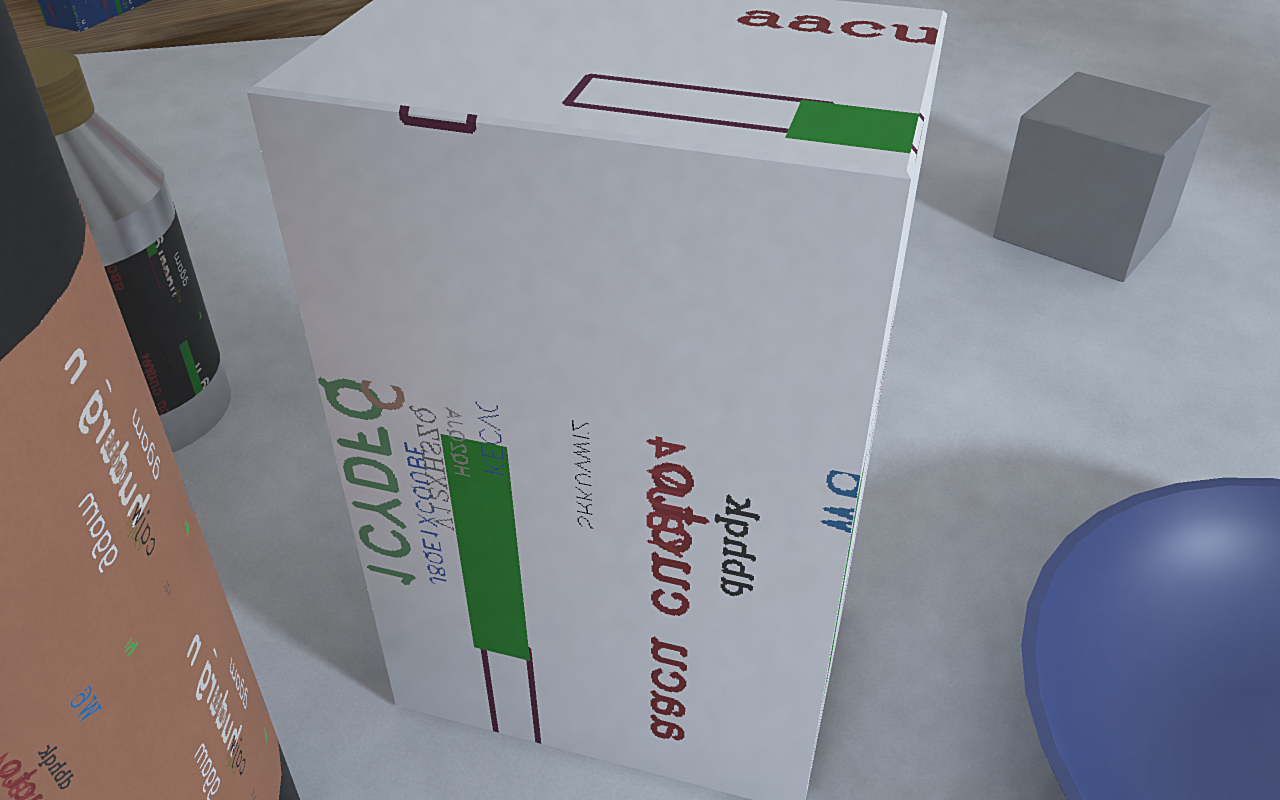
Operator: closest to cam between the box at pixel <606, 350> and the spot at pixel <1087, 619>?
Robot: Going with the box at pixel <606, 350>.
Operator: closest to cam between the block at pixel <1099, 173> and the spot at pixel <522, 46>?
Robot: Going with the spot at pixel <522, 46>.
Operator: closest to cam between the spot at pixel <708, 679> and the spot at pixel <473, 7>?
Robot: Going with the spot at pixel <473, 7>.
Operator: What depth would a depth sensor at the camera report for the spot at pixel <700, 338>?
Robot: Roughly 170mm.
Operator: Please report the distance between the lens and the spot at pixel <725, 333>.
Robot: 168mm from the camera.
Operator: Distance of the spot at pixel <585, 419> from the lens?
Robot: Maybe 187mm.
